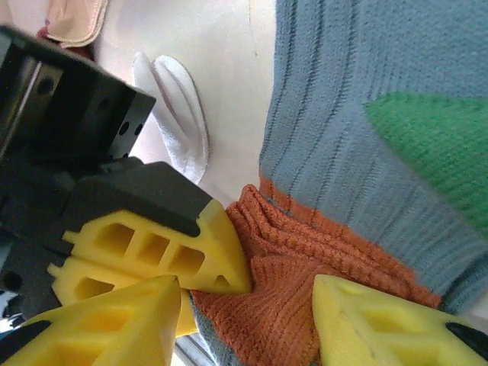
Would a line sliding down from the top of the photo reach the bunched orange cuff at x=297, y=283 before the tan sock at x=77, y=18? Format: JSON
=> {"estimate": "no"}
If we keep only the pixel columns to the right of the bunched orange cuff at x=297, y=283's center, is the tan sock at x=77, y=18's center kept? Format: JSON
=> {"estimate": "no"}
If a cursor that belongs on the tan sock at x=77, y=18 sat on the bunched orange cuff at x=297, y=283 instead, which way would it be off, right or left? Format: JSON
=> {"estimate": "right"}
